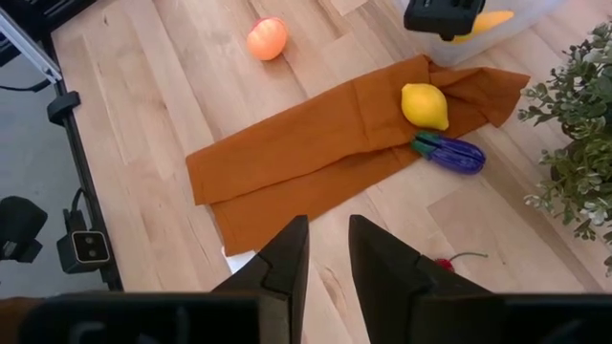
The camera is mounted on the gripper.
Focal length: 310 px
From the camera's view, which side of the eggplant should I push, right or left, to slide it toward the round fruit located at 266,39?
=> right
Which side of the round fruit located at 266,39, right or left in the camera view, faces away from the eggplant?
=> left
